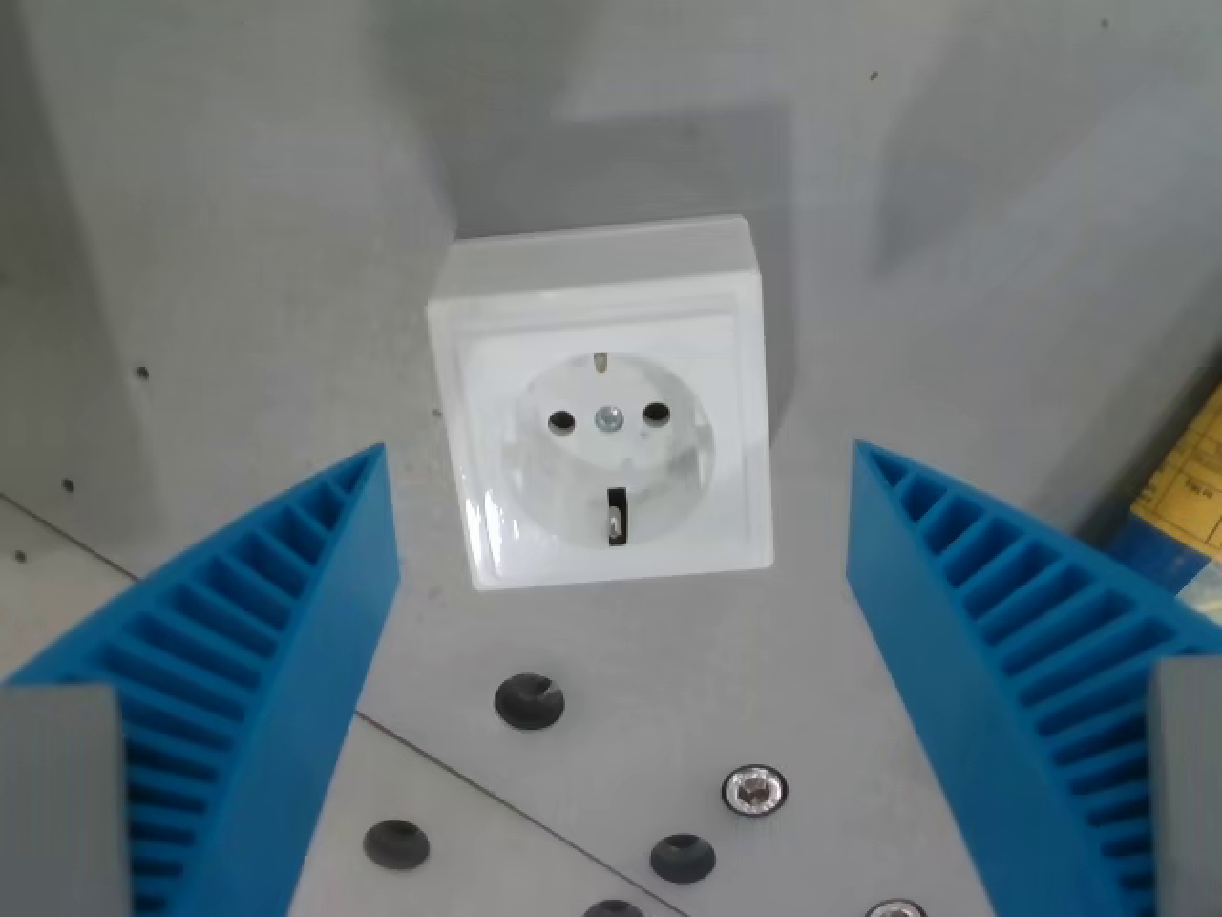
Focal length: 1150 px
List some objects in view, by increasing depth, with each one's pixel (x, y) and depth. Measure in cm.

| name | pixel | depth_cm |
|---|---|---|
| white power socket | [604, 398] | 22.7 |
| silver metal screw | [610, 419] | 23.1 |
| yellow and blue object | [1171, 533] | 25.1 |
| silver metal screw | [751, 791] | 31.3 |

